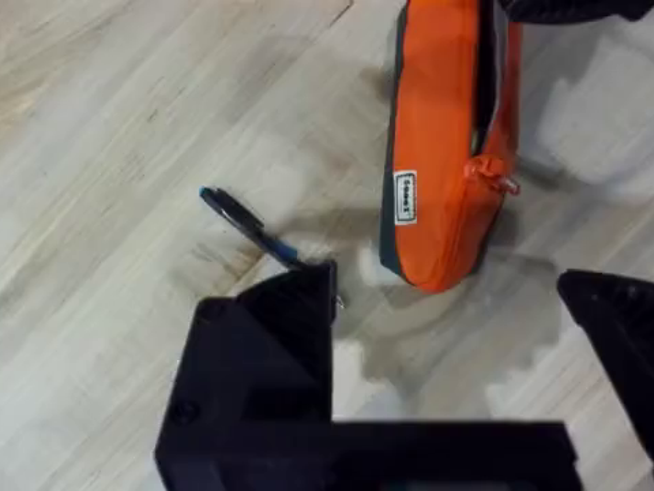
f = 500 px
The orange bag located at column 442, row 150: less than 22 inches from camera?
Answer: Yes
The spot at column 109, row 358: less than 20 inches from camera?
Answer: Yes
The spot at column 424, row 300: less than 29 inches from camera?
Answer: Yes
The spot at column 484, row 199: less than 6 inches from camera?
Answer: No
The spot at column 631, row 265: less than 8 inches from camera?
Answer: No
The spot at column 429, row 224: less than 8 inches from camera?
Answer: No
